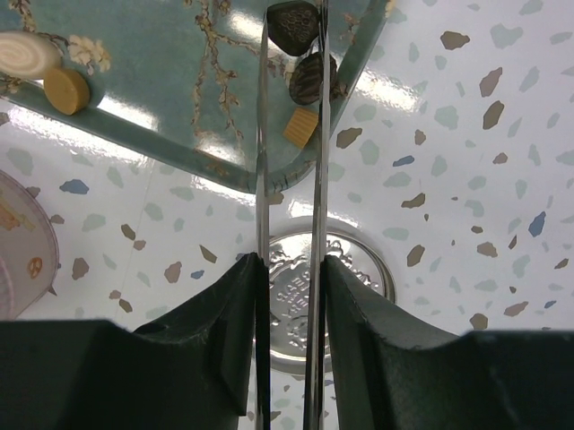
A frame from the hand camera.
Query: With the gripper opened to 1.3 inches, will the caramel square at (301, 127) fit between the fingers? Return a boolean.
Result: true
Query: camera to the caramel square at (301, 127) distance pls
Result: 8.8 inches
